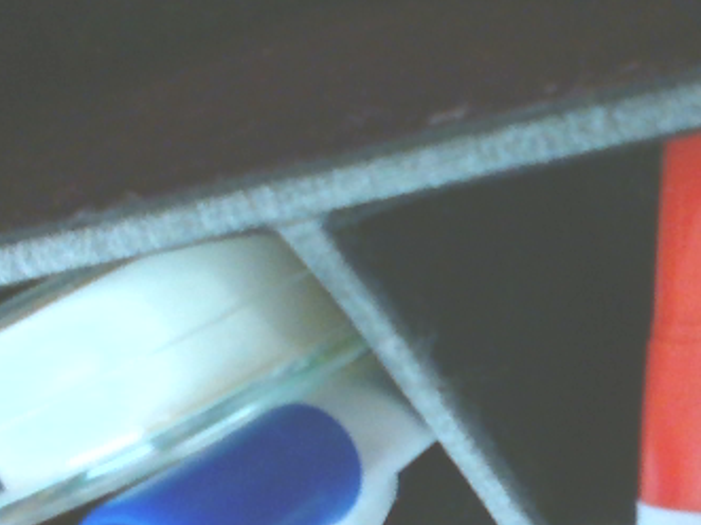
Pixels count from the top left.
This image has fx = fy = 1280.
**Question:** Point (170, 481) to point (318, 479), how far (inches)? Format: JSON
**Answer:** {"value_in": 0.8}

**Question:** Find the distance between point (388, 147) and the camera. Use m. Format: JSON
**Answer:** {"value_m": 0.122}

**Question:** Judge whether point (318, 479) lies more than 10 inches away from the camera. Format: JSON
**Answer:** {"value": false}

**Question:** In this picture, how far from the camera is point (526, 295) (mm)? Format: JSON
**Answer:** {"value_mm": 182}

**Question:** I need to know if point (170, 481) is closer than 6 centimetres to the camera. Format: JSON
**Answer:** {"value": false}

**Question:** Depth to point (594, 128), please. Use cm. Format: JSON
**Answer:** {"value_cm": 11.2}

